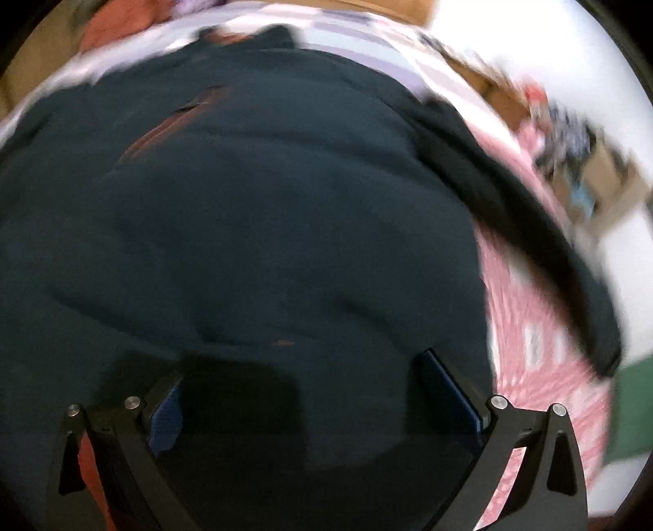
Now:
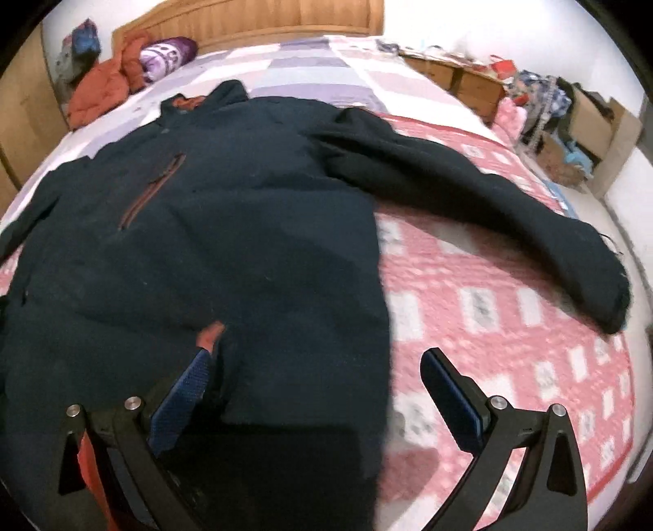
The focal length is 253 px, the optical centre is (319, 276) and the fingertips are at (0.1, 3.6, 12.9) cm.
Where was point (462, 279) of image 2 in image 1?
[526, 315]
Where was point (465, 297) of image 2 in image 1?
[526, 335]
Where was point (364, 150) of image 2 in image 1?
[463, 151]
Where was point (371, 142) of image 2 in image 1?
[471, 144]
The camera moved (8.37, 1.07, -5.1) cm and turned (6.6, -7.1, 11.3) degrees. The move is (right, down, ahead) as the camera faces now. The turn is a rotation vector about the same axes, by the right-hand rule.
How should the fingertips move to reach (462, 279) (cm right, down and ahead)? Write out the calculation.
Match in image 1: (526, 315)
Lens distortion: too large to triangulate
Depth ≈ 19.0 cm
Right of the camera ≈ 12.2 cm
Down from the camera ≈ 0.3 cm
From the fingertips = (right, down, depth) − fingertips = (12.2, 0.3, 19.0) − (0.1, 3.6, 12.9) = (12.1, -3.3, 6.1) cm
Would the fingertips close on that exact spot? no
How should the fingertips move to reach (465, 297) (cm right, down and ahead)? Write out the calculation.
Match in image 1: (526, 335)
Lens distortion: too large to triangulate
Depth ≈ 18.0 cm
Right of the camera ≈ 11.9 cm
Down from the camera ≈ 1.8 cm
From the fingertips = (right, down, depth) − fingertips = (11.9, 1.8, 18.0) − (0.1, 3.6, 12.9) = (11.8, -1.8, 5.1) cm
Would the fingertips close on that exact spot? no
